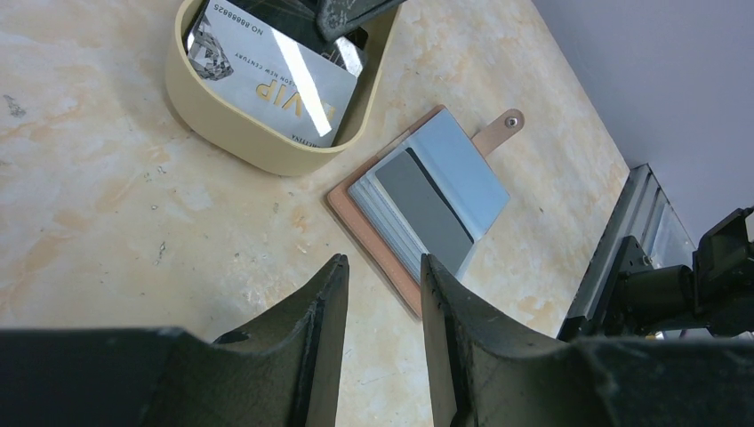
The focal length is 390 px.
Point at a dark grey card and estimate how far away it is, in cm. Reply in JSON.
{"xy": [404, 178], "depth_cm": 25.7}
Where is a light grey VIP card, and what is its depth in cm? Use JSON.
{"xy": [278, 82], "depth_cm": 22.2}
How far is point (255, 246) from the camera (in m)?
0.200
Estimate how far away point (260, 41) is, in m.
0.219
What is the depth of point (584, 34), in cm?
59.2
